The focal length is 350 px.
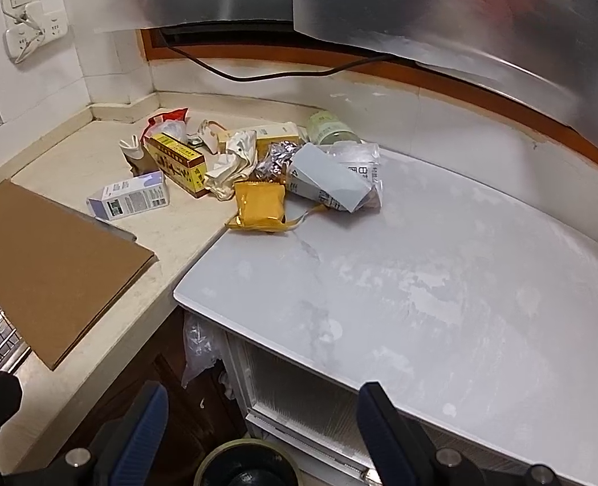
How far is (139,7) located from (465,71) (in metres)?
0.493

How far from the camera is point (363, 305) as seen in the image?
322 mm

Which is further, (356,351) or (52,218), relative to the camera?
(52,218)

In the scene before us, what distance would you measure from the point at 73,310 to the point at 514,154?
0.597 meters

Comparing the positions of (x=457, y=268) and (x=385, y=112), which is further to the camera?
(x=385, y=112)

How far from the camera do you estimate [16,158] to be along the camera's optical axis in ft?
1.780

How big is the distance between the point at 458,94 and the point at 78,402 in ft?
1.908

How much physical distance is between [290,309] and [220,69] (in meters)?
0.487

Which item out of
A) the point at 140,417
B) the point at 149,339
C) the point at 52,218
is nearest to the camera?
the point at 140,417

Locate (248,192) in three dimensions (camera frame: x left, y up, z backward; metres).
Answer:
(0.056, 0.058, -0.391)

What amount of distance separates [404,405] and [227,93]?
0.593m

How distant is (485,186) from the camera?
488 millimetres

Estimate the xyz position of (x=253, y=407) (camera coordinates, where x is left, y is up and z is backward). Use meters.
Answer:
(0.072, -0.271, -0.532)

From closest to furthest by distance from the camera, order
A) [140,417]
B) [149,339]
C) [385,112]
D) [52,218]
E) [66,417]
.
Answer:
1. [140,417]
2. [66,417]
3. [149,339]
4. [52,218]
5. [385,112]

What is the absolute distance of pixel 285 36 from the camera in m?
0.520

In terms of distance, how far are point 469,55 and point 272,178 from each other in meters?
0.294

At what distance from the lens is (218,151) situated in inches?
20.52

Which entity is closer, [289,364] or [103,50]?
[289,364]

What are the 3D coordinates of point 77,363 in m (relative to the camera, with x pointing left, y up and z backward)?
(0.204, -0.105, -0.261)

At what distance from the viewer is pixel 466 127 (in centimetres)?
45.3

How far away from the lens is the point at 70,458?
0.193ft

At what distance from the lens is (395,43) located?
35.5cm

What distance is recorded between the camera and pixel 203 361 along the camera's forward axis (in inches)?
15.72
